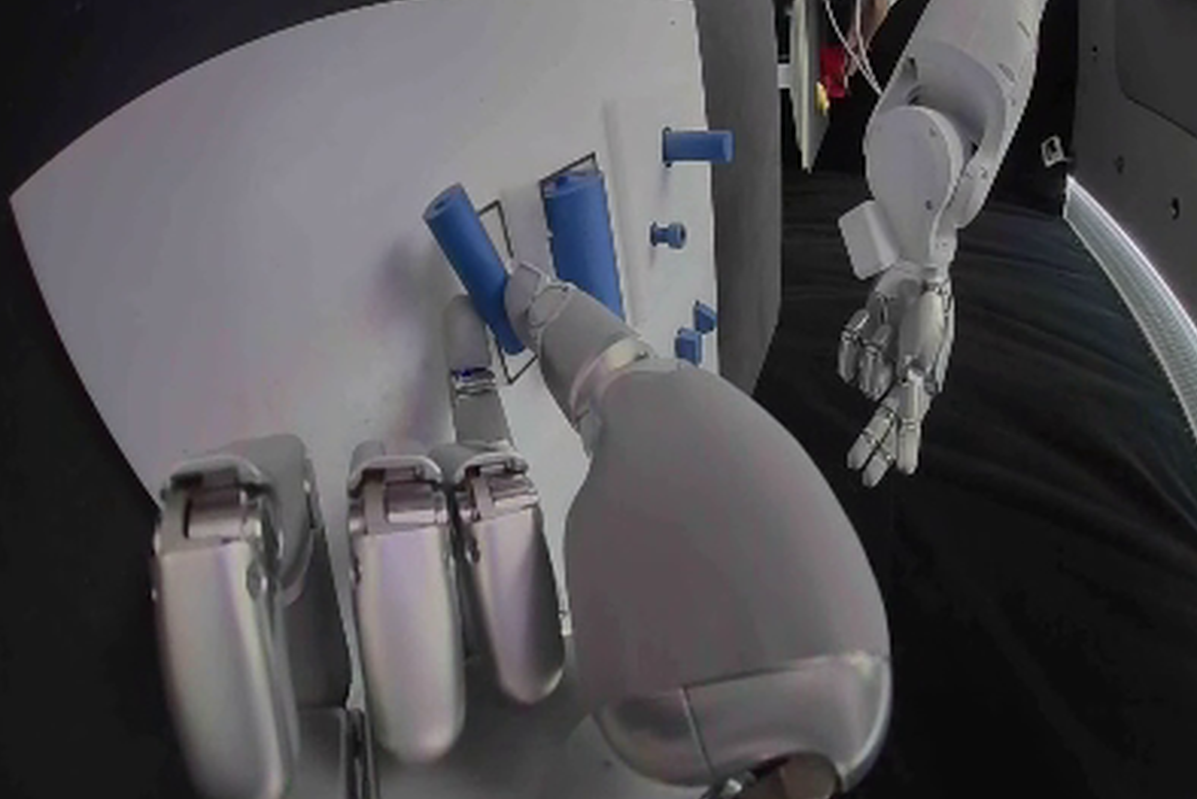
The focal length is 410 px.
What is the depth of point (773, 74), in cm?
51.4
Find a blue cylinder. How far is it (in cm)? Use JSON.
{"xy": [575, 205], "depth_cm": 15.1}
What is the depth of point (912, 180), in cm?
23.1
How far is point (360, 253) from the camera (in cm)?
11.3
